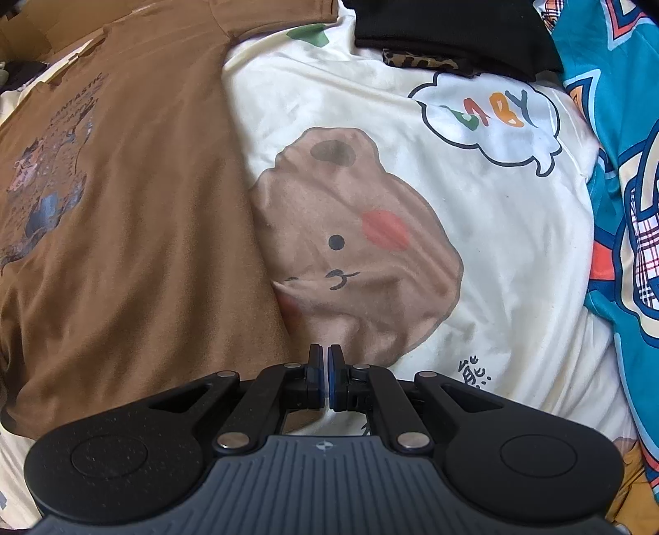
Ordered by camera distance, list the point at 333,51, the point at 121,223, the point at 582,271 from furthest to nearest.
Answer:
the point at 333,51 > the point at 121,223 > the point at 582,271

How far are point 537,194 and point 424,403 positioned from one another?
0.755 feet

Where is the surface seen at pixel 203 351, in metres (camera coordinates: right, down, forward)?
(-0.083, 0.047, 0.190)

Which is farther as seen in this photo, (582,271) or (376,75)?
(376,75)

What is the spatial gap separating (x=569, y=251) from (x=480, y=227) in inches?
3.47

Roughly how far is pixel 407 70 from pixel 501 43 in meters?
0.11

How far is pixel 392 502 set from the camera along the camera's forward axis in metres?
0.04

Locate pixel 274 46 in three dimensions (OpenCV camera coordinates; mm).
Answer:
(-58, -253, 258)

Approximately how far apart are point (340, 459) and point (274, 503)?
1.6 centimetres

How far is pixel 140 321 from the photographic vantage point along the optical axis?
0.19 meters

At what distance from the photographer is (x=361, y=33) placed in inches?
9.34

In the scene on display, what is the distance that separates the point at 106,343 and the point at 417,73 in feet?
1.17

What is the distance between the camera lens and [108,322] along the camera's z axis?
193 millimetres

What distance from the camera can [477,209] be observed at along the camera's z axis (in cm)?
21.0

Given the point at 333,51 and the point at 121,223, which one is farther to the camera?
the point at 333,51

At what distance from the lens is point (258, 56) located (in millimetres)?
257

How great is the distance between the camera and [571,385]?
17.4cm

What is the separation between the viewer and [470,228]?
0.21 m

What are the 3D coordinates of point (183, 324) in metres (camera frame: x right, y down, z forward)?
(-0.098, 0.029, 0.193)

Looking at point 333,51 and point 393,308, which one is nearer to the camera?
point 393,308

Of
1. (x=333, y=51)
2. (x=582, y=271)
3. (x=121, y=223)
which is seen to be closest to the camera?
(x=582, y=271)

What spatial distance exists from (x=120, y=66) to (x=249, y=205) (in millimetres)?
328

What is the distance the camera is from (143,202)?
0.709 ft
